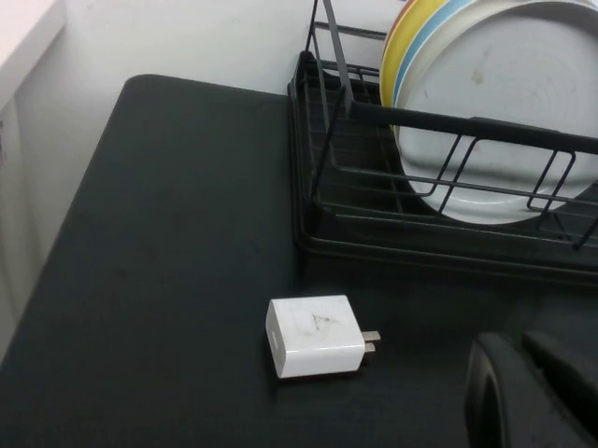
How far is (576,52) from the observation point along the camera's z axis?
1.512ft

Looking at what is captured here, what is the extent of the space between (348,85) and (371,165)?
20.8 cm

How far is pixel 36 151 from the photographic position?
77.9cm

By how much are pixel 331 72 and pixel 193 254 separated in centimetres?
36.1

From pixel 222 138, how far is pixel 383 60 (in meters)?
0.181

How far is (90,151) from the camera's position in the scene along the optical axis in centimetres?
78.2

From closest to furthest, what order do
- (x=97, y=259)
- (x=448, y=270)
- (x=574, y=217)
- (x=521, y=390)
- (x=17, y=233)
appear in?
1. (x=521, y=390)
2. (x=97, y=259)
3. (x=448, y=270)
4. (x=574, y=217)
5. (x=17, y=233)

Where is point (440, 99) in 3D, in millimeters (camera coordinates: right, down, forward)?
(120, -111, 471)

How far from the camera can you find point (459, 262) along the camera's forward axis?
48.6 cm

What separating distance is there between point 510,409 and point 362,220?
0.390 meters

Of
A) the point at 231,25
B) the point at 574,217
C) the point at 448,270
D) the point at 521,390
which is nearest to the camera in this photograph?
the point at 521,390

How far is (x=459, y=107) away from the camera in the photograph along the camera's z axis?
478 mm

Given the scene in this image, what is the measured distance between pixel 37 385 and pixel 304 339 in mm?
162

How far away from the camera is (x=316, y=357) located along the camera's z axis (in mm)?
359

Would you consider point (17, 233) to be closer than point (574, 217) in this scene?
No

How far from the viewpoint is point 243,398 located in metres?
0.355

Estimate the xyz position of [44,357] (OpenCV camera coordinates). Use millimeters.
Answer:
(-156, 78, 352)

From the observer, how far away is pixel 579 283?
50.2 cm

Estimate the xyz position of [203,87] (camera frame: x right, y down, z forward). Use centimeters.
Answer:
(-11.0, -17.3, 67.3)

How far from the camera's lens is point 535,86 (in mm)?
475

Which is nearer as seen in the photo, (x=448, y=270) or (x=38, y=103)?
(x=448, y=270)

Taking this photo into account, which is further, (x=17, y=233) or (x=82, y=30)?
(x=17, y=233)

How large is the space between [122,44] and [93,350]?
17.88 inches
